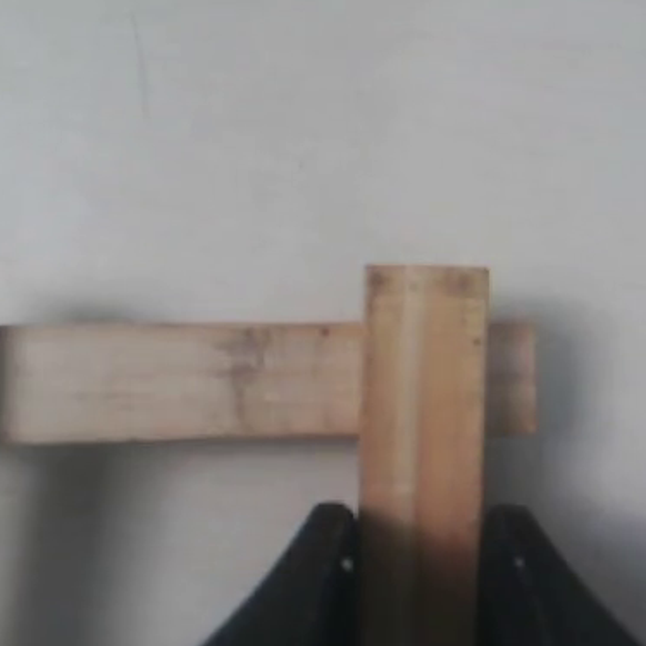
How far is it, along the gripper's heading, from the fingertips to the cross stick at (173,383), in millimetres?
7mm more.
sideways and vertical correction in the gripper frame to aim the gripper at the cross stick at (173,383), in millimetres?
You'd move 34mm to the left and 26mm up.
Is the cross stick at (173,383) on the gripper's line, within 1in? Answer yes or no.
No
